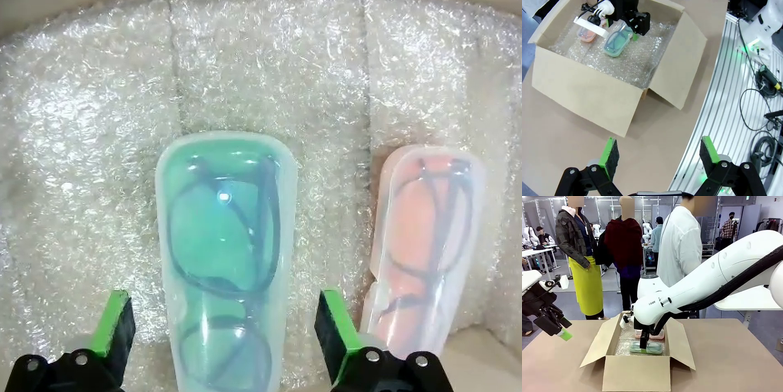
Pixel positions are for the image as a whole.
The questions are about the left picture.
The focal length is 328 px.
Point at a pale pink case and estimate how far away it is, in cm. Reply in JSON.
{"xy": [426, 245], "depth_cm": 15.3}
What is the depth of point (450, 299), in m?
0.164
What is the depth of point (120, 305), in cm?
12.1
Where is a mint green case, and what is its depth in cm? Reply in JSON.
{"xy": [225, 262], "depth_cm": 14.3}
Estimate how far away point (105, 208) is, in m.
0.154
